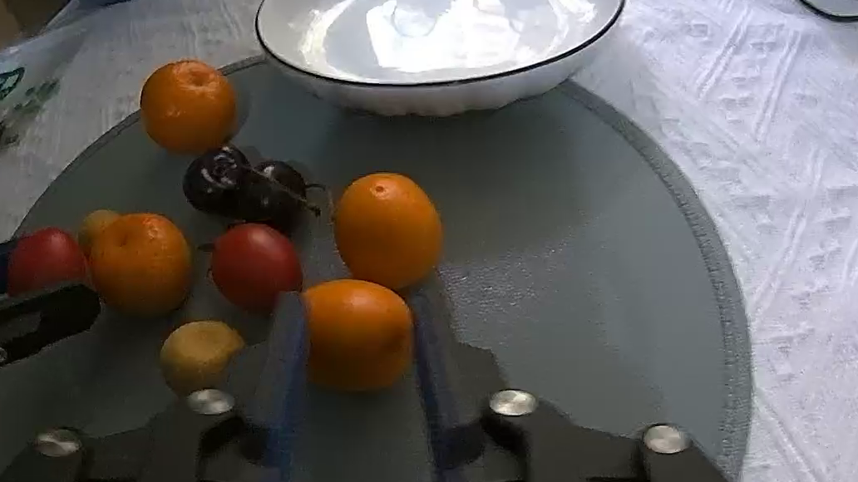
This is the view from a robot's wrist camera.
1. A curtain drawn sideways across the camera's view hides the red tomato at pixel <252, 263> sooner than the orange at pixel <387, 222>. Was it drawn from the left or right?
left
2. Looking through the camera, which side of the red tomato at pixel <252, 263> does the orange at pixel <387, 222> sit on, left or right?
right
